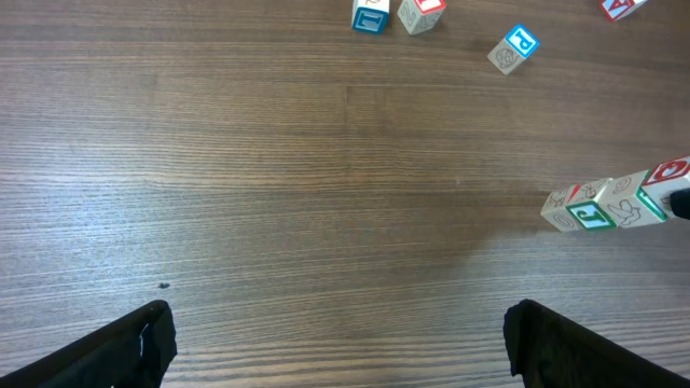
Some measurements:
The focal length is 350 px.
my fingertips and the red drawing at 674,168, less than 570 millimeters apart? yes
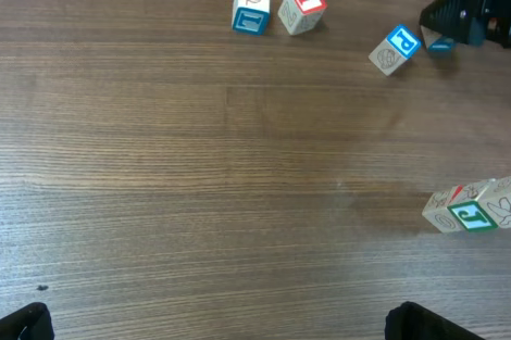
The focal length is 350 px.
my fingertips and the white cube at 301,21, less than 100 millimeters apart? no
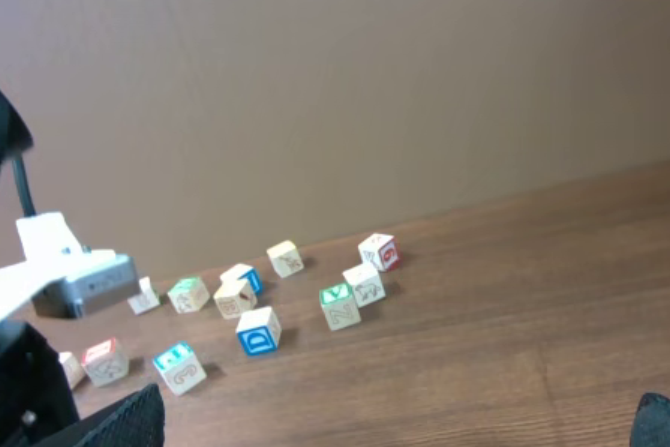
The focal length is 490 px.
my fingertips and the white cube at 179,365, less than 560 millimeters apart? yes
